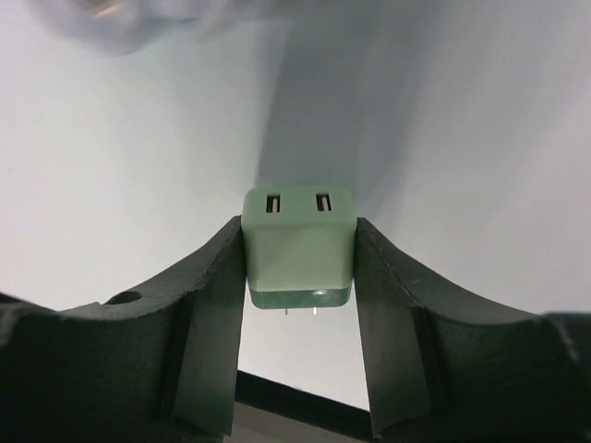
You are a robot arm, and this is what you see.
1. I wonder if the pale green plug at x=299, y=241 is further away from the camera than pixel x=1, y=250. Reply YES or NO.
NO.
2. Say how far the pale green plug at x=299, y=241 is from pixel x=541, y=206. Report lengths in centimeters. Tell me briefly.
9.8 cm
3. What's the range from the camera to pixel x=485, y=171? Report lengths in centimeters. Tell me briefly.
About 13.7 cm from the camera.
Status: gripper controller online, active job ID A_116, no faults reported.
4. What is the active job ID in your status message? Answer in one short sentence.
The active job ID is A_116.
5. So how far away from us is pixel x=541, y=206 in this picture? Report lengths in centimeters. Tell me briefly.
Around 14.1 cm.
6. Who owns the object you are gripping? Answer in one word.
Unknown
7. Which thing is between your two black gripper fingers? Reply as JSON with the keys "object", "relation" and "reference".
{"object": "pale green block", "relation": "between", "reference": "black gripper fingers"}
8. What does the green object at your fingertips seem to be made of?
It seems to be made of plastic.
